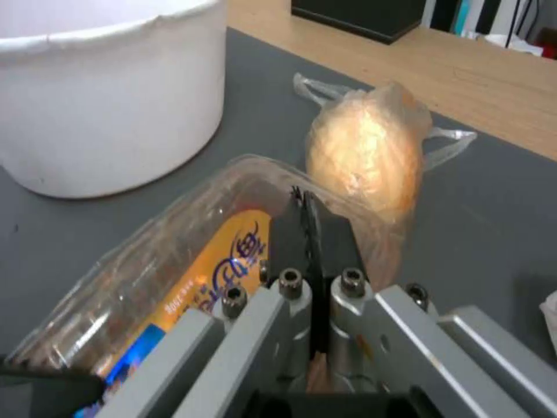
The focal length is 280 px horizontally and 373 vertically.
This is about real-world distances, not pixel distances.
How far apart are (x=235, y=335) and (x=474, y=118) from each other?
320 millimetres

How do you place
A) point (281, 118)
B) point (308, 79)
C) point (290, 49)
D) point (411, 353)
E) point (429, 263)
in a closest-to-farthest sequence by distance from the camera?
point (411, 353), point (429, 263), point (281, 118), point (308, 79), point (290, 49)

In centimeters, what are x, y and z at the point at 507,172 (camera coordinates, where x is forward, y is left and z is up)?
(23.4, -18.9, 2.0)

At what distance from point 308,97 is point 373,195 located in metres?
0.16

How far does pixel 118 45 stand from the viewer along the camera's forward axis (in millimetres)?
154

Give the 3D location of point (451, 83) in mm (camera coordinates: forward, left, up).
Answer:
(347, -211, 111)

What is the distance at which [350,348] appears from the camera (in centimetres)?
9.2

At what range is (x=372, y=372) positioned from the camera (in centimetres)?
8.8

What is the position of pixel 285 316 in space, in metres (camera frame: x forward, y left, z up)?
(0.084, -0.002, -0.025)

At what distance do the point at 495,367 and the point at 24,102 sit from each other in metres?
0.22

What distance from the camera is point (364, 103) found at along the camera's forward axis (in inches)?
7.02

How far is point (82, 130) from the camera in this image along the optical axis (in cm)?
17.1

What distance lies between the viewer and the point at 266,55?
395 mm

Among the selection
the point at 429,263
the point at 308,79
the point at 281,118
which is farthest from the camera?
the point at 308,79

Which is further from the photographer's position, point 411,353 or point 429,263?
point 429,263

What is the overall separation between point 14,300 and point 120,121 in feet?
0.32

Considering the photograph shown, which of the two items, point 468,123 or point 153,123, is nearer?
point 153,123

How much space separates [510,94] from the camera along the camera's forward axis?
1.076 ft

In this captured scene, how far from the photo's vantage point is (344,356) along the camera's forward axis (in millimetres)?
93

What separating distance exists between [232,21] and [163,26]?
36.1cm

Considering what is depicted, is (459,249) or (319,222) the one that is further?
(459,249)

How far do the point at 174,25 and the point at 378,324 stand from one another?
0.545 ft

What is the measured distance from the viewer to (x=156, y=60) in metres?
0.17
